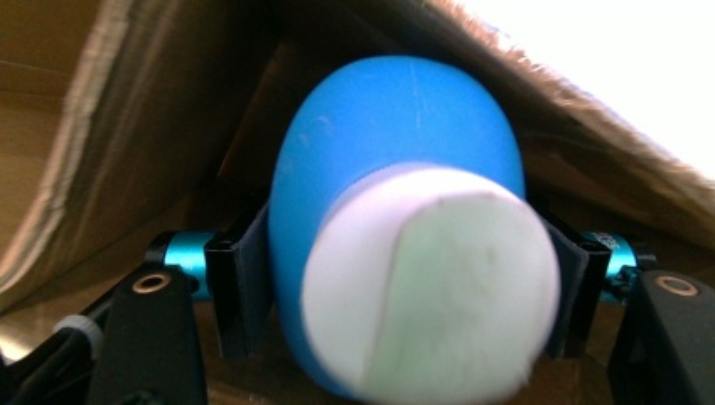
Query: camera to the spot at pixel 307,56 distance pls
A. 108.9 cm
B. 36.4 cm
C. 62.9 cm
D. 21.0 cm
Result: D. 21.0 cm
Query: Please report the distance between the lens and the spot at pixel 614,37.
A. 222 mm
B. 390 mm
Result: A. 222 mm
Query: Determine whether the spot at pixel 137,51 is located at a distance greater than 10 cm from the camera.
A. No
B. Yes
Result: A. No
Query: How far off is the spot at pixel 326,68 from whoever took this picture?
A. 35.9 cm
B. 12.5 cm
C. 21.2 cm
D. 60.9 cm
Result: C. 21.2 cm
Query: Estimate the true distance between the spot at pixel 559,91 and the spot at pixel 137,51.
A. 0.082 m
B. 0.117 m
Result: A. 0.082 m
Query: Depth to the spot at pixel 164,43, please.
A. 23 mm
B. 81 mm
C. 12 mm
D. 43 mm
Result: B. 81 mm
